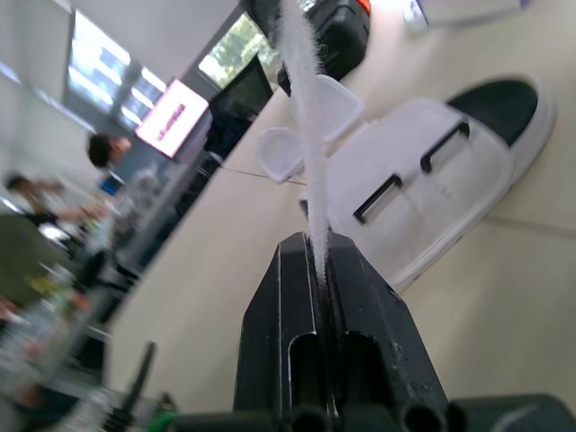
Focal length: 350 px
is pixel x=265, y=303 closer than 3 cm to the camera Nope
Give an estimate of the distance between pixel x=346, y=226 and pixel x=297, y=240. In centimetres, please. 13.7 cm
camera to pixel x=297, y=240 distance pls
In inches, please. 3.3 in
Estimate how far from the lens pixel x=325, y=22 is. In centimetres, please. 46.9 cm
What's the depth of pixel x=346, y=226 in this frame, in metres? 0.216 m
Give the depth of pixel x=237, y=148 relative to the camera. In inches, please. 29.9 in
